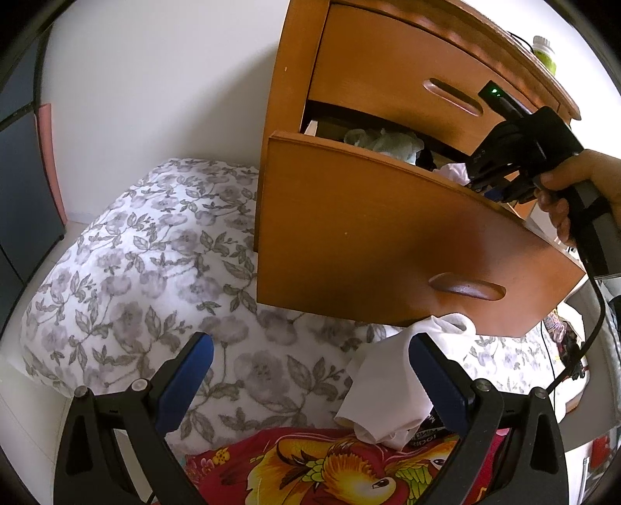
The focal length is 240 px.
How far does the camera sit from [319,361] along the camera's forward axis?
12.15 inches

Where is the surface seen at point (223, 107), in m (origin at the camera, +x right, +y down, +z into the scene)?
(-0.258, -0.481, 0.567)

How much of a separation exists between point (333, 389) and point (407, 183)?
26.6 cm

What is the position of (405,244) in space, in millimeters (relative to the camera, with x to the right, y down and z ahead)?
(66, -15, 153)

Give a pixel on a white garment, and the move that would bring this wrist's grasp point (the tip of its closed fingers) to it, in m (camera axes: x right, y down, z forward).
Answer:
(384, 388), offset (0.060, 0.063, 0.036)

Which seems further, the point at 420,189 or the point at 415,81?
the point at 415,81

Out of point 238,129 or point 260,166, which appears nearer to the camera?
point 260,166

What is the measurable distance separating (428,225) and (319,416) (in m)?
0.25

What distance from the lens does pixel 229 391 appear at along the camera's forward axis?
0.839ft

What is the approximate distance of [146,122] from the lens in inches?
22.91

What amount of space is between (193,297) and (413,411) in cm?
32.9

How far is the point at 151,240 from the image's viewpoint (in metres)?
0.40

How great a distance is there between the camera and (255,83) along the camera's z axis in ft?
1.70

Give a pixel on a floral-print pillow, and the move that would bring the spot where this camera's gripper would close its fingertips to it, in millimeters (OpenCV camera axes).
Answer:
[155,264], offset (-273, -39, 228)

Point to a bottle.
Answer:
[545, 51]

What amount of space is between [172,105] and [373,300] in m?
0.83

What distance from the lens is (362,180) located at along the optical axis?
125 millimetres

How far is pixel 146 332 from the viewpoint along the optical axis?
0.905ft

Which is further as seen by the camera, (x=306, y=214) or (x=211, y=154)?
(x=211, y=154)

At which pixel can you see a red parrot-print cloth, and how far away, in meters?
(330, 466), 0.111 meters

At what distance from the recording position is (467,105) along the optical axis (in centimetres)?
21.6
